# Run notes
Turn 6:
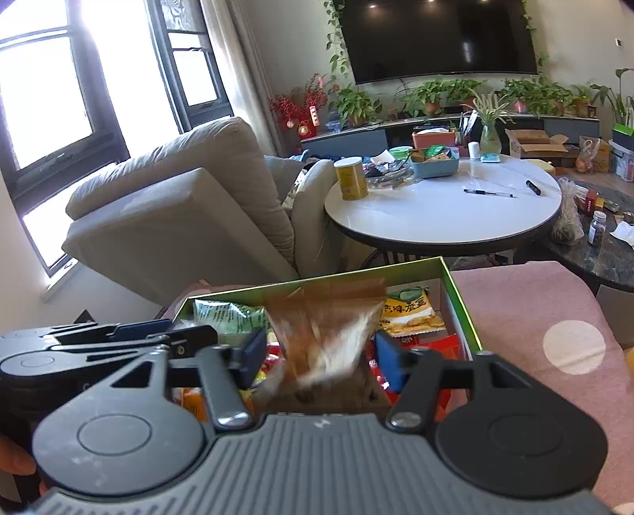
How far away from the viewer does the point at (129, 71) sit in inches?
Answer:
The image puts the point at (129, 71) at a depth of 44.9 inches.
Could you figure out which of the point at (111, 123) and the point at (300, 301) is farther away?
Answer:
Of the two, the point at (111, 123) and the point at (300, 301), the farther is the point at (111, 123).
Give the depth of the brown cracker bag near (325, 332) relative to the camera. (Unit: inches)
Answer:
The range from the camera to the brown cracker bag near (325, 332) is 5.2 inches.
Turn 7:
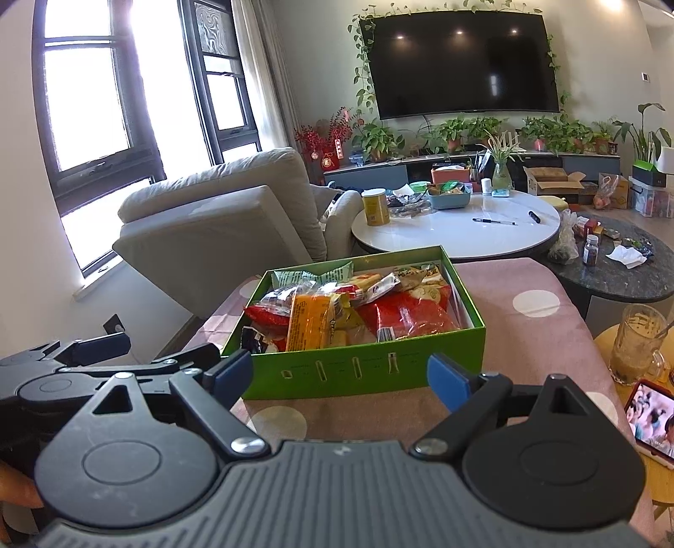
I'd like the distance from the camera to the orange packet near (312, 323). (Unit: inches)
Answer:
From the lens, the orange packet near (312, 323) is about 12.5 inches away.
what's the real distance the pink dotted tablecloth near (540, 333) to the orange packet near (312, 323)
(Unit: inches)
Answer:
The estimated distance from the orange packet near (312, 323) to the pink dotted tablecloth near (540, 333) is 10.8 inches.
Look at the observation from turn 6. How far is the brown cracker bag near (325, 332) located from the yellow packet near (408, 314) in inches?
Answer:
The vector from the brown cracker bag near (325, 332) to the yellow packet near (408, 314) has a length of 5.0 inches.
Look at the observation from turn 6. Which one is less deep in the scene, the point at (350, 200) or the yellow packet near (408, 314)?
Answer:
Of the two, the point at (350, 200) and the yellow packet near (408, 314), the one nearest the camera is the yellow packet near (408, 314).
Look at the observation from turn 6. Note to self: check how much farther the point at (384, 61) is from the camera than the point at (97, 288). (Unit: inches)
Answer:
The point at (384, 61) sits deeper in the scene than the point at (97, 288), by 36.9 inches.
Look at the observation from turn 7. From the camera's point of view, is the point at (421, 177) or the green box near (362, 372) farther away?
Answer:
Of the green box near (362, 372) and the point at (421, 177), the one sitting further away is the point at (421, 177).
